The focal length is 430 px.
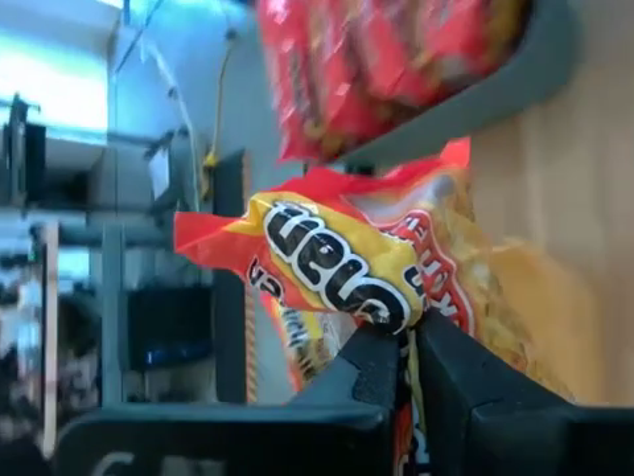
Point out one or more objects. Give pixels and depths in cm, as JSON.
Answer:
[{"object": "orange packet", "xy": [390, 328], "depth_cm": 8.5}]

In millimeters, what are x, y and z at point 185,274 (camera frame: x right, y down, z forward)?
(-852, 239, 2894)

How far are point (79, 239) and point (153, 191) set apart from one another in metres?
0.616

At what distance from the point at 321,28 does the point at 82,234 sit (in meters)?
2.885

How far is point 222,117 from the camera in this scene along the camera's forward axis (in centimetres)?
264.0

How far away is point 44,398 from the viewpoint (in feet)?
7.632

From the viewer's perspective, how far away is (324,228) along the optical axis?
9.7cm

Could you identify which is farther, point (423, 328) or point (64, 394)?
point (64, 394)

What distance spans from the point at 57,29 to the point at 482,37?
13.145 feet

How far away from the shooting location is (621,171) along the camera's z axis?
22.8cm

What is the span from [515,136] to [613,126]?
0.062 metres

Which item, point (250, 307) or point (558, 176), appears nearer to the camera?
point (558, 176)

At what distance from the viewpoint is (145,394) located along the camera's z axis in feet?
9.277

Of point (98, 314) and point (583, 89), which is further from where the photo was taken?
point (98, 314)

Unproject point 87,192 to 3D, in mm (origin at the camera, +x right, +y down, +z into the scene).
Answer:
(-1660, -331, 3282)

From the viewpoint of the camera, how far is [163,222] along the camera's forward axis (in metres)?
3.153

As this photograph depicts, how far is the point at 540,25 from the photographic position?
194 millimetres

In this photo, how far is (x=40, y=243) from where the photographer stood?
250.4 centimetres
